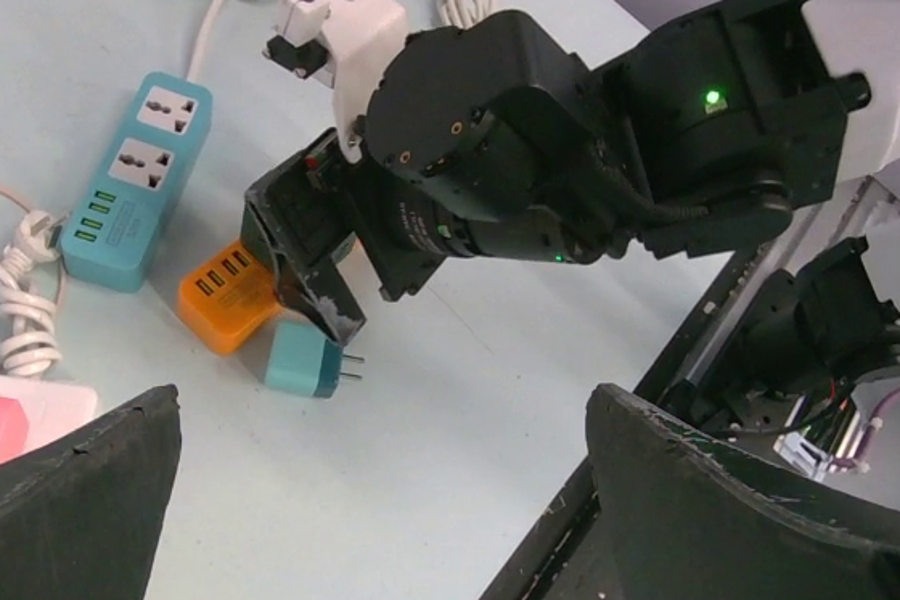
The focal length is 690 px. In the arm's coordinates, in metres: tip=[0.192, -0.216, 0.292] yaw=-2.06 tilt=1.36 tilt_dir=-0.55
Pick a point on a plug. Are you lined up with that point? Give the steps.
Plug: pixel (306, 362)
Spot straight below the gripper: (253, 570)
Gap right in the picture: about 0.020 m
Gap up in the picture: about 0.120 m
Picture right, in the arm's axes = (cos(yaw), sin(yaw)) = (cos(-2.06), sin(-2.06)) = (-0.470, -0.883)
Picture up, in the arm's axes = (-sin(yaw), cos(yaw)) = (0.883, -0.470)
Move = gap right * picture right + gap up * picture up = 0.020 * (-0.470, -0.883) + 0.120 * (0.883, -0.470) = (0.097, -0.074) m
Goal = tip + move = (0.192, -0.216) + (0.097, -0.074) = (0.289, -0.290) m
Distance to move = sqrt(0.097^2 + (-0.074)^2) = 0.122 m
Lined up (within 0.02 m)? 0.122 >= 0.02, so no
